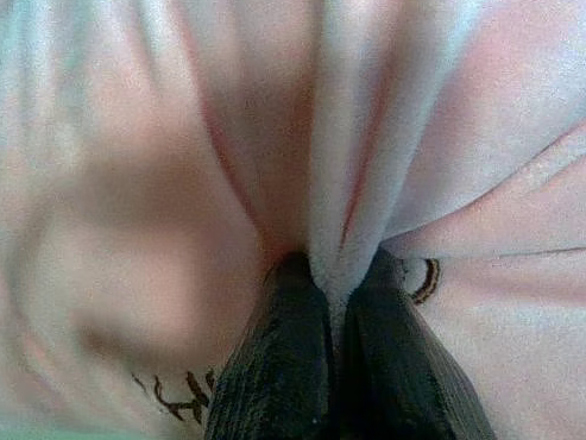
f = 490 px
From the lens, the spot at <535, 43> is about 7.7cm away.
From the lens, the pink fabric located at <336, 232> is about 8.0cm away.
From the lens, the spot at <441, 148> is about 8.1cm away.
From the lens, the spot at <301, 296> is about 7.4cm away.
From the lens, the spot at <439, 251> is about 9.6cm away.
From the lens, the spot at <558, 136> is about 8.6cm away.
